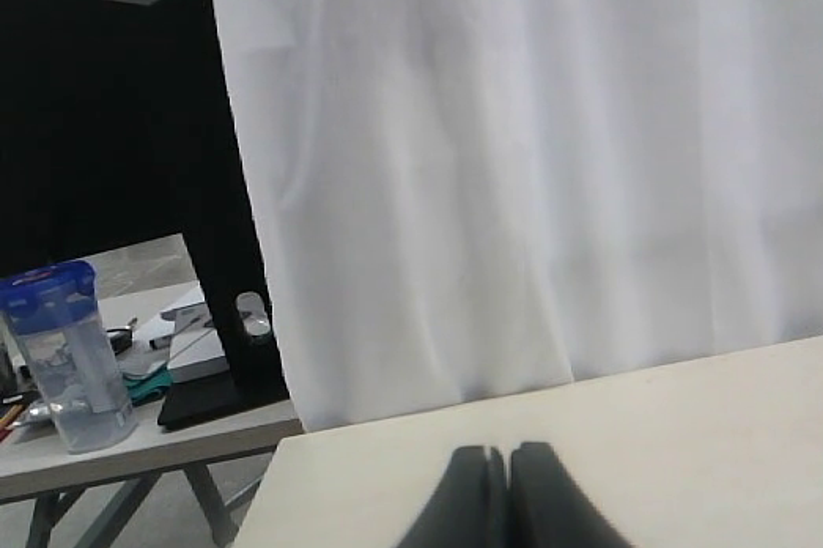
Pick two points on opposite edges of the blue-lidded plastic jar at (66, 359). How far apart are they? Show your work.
Actual size ≈ 18.2 cm
Endpoints: (41, 270), (92, 449)
Apparent size = √((92 − 41)² + (449 − 270)²) = 186 px
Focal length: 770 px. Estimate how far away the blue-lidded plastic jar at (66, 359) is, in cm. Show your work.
Distance = focal length × actual size / apparent size = 770 × 18.2 / 186 = 75.3 cm
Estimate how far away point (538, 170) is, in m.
0.658
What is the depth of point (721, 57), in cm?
63.7
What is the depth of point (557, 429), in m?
0.655
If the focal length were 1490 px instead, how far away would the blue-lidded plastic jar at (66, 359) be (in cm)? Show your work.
Distance = focal length × actual size / apparent size = 1490 × 18.2 / 186 = 145.8 cm
